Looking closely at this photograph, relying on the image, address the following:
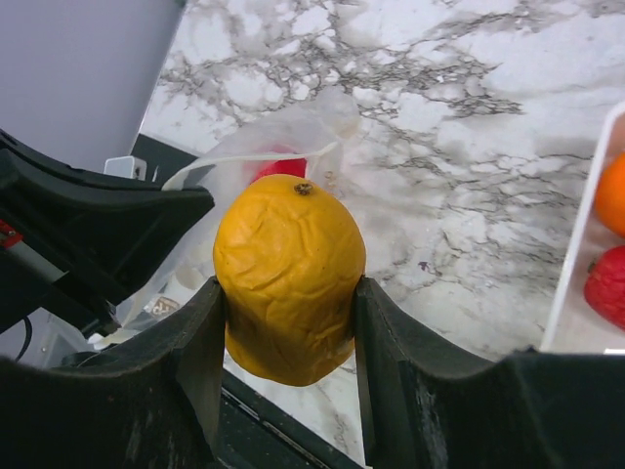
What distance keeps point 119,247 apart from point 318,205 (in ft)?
0.457

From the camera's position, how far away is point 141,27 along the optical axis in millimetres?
638

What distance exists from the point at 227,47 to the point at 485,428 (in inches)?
24.44

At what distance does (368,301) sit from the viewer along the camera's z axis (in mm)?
114

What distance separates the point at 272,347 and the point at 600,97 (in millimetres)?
366

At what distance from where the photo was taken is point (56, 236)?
17.1 cm

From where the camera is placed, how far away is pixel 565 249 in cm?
32.3

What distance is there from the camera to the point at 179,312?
0.104 m

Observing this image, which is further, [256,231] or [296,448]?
[296,448]

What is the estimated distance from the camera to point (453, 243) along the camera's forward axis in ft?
1.208

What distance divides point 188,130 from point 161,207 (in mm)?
398

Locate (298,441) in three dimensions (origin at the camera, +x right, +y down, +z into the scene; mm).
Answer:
(-19, 224, 417)

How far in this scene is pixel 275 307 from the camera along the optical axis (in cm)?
12.0

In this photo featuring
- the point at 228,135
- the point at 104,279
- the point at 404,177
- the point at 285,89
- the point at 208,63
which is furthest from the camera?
the point at 208,63

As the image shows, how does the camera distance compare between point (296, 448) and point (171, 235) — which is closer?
point (171, 235)

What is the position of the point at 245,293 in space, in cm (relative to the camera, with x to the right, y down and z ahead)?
(-2.2, 1.8, 12.1)

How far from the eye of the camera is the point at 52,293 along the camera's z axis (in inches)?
6.91
